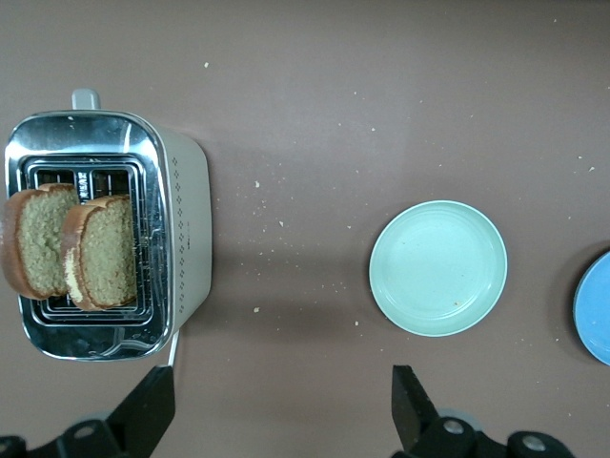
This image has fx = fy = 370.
Do we move right or left to line up with the mint-green plate at (439, 268)?
Answer: I'm going with right.
